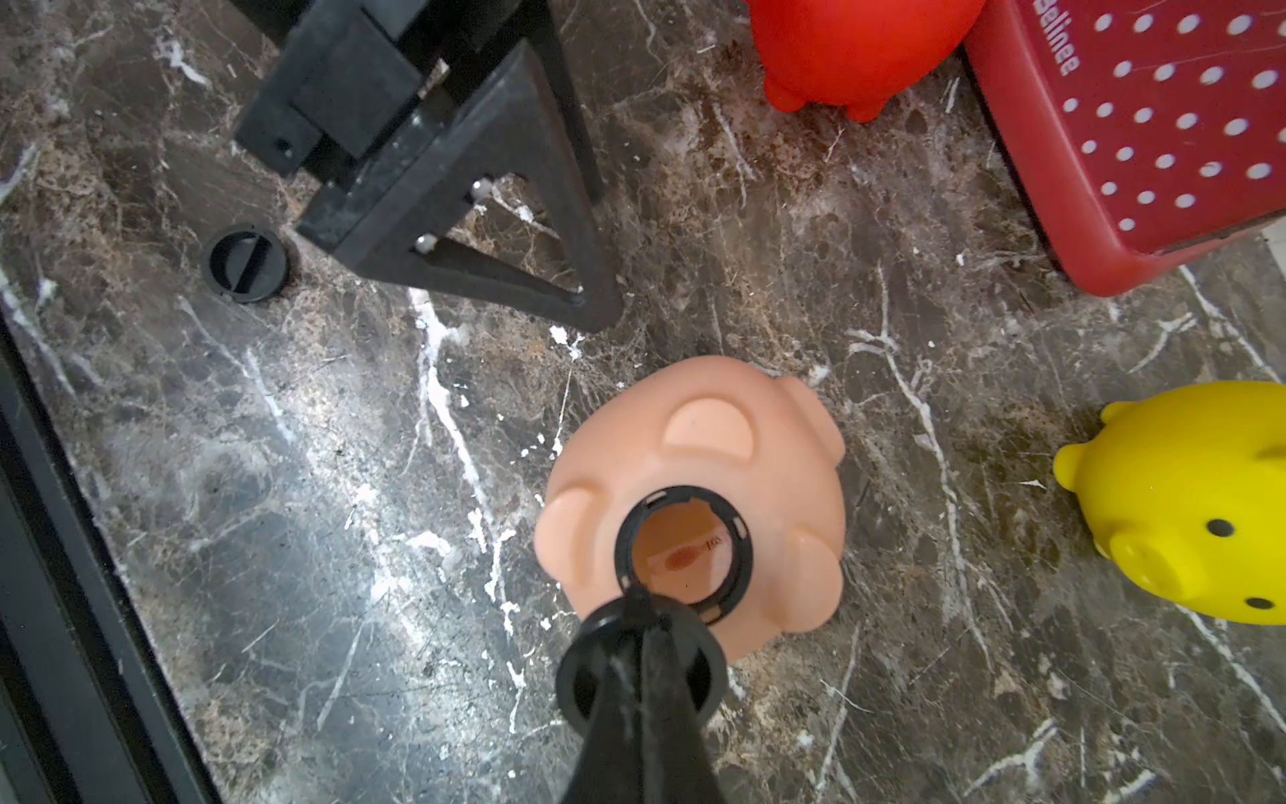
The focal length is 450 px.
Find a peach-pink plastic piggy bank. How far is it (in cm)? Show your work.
Position in the image: (694, 495)
Endpoints: (558, 458), (842, 543)
Apparent size = √((842 - 558)² + (543 - 458)²) = 296 px
True size ≈ 10.0 cm
Distance = focal length × true size / apparent size = 450 × 10.0 / 296 = 15.2 cm
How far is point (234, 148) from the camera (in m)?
0.222
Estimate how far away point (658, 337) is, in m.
0.246
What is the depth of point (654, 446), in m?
0.141
